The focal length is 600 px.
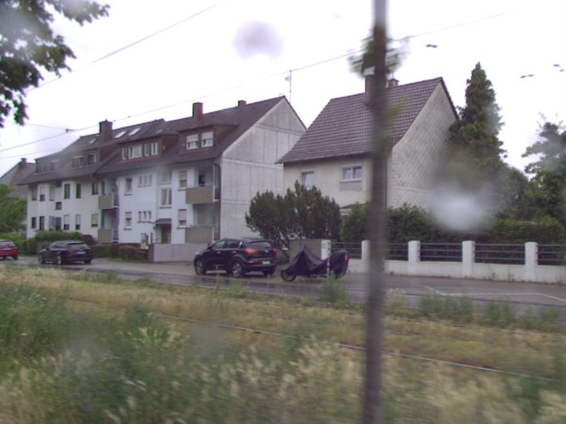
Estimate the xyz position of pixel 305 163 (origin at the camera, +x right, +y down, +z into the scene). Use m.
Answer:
(1.39, -2.81, 35.60)

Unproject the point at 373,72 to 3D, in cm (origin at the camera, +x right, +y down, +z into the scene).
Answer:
(44, -65, 284)

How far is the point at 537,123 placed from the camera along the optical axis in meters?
20.5

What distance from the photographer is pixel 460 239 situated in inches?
887

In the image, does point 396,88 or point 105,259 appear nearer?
point 396,88

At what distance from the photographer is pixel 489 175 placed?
1281 inches

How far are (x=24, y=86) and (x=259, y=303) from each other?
25.5ft

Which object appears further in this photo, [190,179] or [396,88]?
[190,179]

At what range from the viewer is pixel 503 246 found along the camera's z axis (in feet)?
67.9

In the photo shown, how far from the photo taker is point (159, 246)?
44447 mm

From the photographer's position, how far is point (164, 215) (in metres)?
47.1

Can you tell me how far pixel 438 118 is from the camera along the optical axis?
33819 mm

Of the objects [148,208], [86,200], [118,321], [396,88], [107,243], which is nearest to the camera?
[396,88]

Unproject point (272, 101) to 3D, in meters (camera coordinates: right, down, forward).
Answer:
(-0.70, -8.24, 46.26)

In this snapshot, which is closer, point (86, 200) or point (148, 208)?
point (148, 208)

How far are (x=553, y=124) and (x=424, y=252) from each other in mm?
6874

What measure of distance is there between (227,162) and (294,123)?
7.30 m

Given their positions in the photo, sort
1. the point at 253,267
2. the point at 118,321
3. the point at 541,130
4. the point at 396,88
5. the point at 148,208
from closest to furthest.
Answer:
the point at 396,88 < the point at 118,321 < the point at 541,130 < the point at 253,267 < the point at 148,208

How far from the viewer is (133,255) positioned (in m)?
39.7

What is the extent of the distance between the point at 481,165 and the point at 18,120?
2732 centimetres

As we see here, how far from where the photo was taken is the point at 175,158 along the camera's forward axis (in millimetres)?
46259

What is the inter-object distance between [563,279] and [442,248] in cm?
550

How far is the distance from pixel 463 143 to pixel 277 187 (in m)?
15.6
